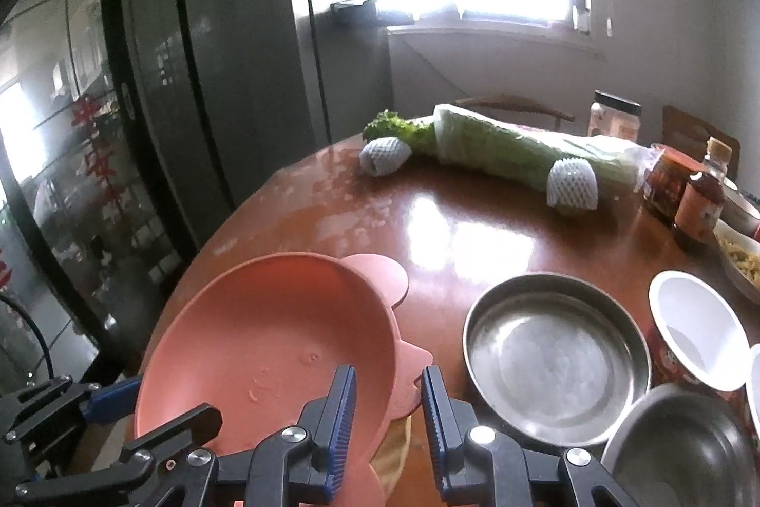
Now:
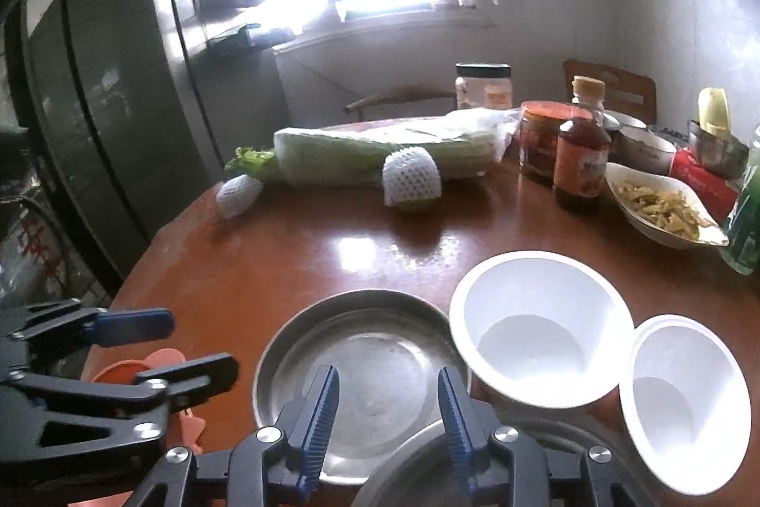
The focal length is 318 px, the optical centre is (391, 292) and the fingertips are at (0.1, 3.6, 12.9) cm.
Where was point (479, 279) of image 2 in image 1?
[660, 288]
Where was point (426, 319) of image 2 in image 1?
[606, 314]
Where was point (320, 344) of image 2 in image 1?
[512, 315]
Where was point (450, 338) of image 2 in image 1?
[628, 334]
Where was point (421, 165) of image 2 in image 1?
[588, 177]
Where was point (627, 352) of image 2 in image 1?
[747, 364]
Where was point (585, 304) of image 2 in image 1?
[715, 328]
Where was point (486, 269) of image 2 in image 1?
[663, 280]
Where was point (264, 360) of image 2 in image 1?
[471, 313]
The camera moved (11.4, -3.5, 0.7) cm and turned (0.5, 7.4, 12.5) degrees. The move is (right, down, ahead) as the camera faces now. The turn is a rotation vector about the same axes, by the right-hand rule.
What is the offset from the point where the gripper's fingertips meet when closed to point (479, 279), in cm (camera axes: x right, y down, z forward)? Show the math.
In image 1: (660, 288)
Lens distortion: too large to triangulate
Depth ≈ 18.5 cm
Right of the camera ≈ 5.3 cm
Down from the camera ≈ -0.8 cm
Offset = (right, down, depth) − fingertips = (5.3, -0.8, 18.5) − (0.1, 3.6, 12.9) = (5.2, -4.4, 5.6) cm
Is that point where the fingertips would close? no
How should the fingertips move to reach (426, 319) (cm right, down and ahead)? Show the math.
In image 1: (606, 314)
Lens distortion: too large to triangulate
Depth ≈ 21.8 cm
Right of the camera = (x − centre x) × depth / focal length = (426 − 391) × 21.8 / 318 = 2.4 cm
Down from the camera = (y − centre y) × depth / focal length = (319 − 292) × 21.8 / 318 = 1.9 cm
Offset = (right, down, depth) − fingertips = (2.4, 1.9, 21.8) − (0.1, 3.6, 12.9) = (2.3, -1.7, 8.9) cm
Is that point where the fingertips would close? no
